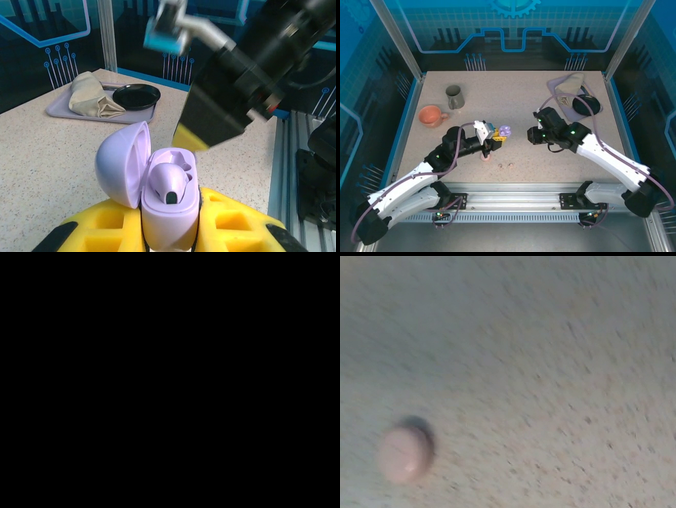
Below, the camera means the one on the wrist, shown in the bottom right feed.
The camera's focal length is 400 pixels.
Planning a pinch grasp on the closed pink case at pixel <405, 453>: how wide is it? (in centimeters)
About 4.7 centimeters across.
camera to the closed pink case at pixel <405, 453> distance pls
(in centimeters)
Roughly 32.8 centimeters.
